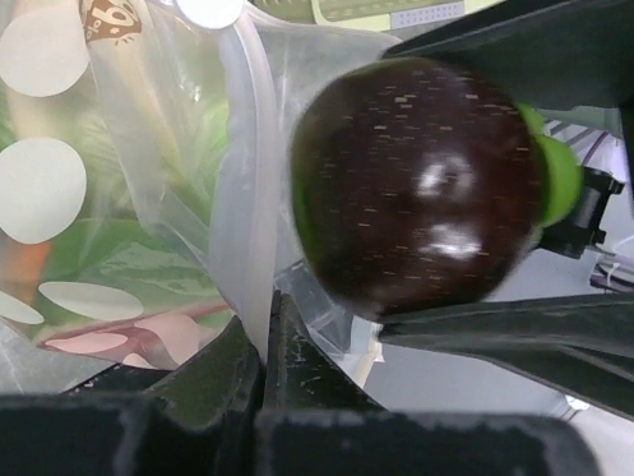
The spot at column 240, row 287 is at a depth of 4.9 inches.
From where the picture was taken, the spot at column 509, row 183 is about 4.4 inches away.
The z-distance from the camera to the spot at column 231, row 23 is 4.8 inches.
From where the picture was taken, the spot at column 385, row 290 is about 4.7 inches away.
The distance from the camera to the spot at column 615, row 392 is 5.5 inches.
Measured from the camera, the spot at column 420, row 248 is 4.4 inches away.
Along the camera's viewing axis, the spot at column 626, row 433 is 40.7 inches out.
The Euclidean distance from the spot at column 420, row 248 to the spot at column 615, row 392 measures 2.8 inches.
